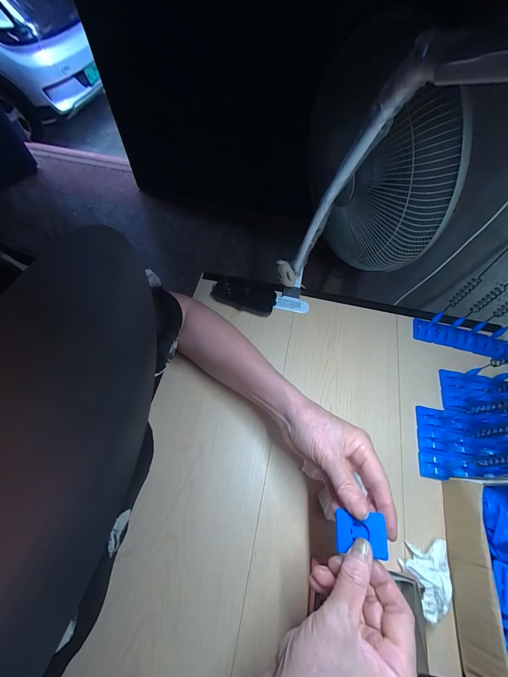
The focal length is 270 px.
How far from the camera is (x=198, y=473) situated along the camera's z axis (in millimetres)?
382

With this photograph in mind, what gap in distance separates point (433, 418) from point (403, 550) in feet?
0.617

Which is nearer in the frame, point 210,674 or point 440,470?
point 210,674

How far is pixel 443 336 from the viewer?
19.56 inches

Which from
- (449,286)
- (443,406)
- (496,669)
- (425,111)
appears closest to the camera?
(496,669)

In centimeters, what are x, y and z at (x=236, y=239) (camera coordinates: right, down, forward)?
(-9.6, -55.3, 151.8)

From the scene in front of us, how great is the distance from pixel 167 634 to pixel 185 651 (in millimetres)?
26

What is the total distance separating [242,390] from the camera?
0.374 meters

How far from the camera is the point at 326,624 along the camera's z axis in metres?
0.199

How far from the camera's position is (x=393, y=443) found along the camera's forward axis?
415mm

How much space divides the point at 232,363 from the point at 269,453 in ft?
0.495

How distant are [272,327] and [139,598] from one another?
1.335 feet

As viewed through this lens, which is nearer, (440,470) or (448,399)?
(440,470)

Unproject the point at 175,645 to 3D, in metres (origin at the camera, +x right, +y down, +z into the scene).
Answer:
(-0.089, 0.345, 0.305)

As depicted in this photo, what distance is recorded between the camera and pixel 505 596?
0.292 m

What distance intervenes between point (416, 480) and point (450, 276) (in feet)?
1.710

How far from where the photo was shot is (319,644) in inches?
7.60

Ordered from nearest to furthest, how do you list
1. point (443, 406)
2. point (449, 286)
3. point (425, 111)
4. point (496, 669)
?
1. point (496, 669)
2. point (425, 111)
3. point (443, 406)
4. point (449, 286)

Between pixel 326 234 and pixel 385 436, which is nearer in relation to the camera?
pixel 385 436

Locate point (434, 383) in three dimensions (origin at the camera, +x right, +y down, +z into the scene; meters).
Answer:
(0.305, 0.077, 0.460)

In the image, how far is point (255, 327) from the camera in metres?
0.493

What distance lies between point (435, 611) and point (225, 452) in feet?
0.979

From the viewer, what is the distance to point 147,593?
1.065 ft
